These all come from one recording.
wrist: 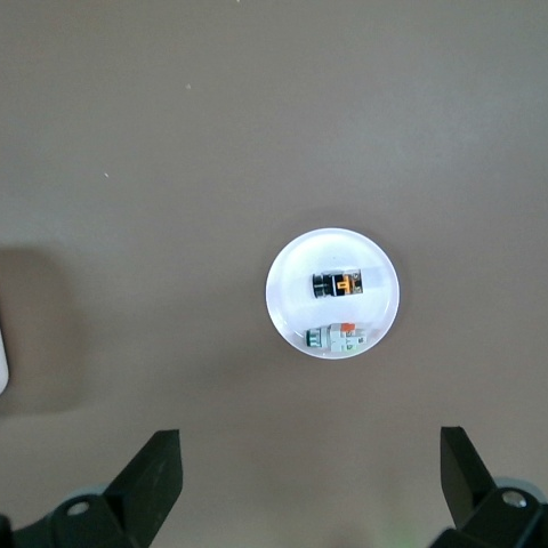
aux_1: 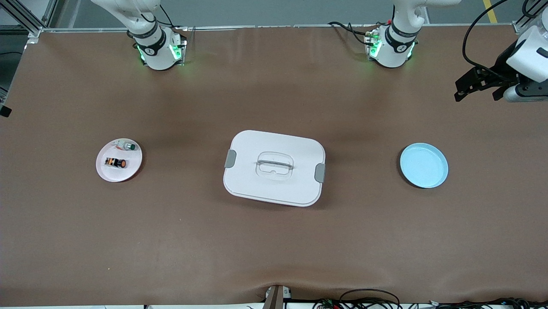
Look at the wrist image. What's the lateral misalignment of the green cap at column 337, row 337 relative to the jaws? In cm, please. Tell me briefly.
Something like 1.2 cm right.

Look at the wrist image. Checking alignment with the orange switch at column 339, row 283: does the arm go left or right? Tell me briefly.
right

